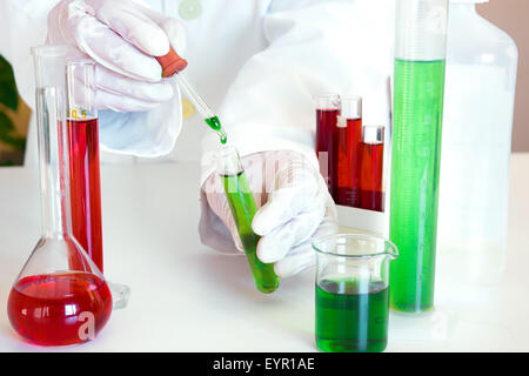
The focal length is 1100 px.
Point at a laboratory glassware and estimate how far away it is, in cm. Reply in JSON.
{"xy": [57, 255], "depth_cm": 85.1}
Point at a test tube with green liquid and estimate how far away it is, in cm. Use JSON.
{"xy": [245, 216], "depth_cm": 91.1}
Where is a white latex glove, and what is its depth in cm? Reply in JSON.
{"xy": [279, 209], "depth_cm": 90.0}
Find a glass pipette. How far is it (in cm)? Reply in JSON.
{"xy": [195, 98], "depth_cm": 92.9}
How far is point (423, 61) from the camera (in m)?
0.858
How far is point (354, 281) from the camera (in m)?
0.823
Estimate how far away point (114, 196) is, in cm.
122.9
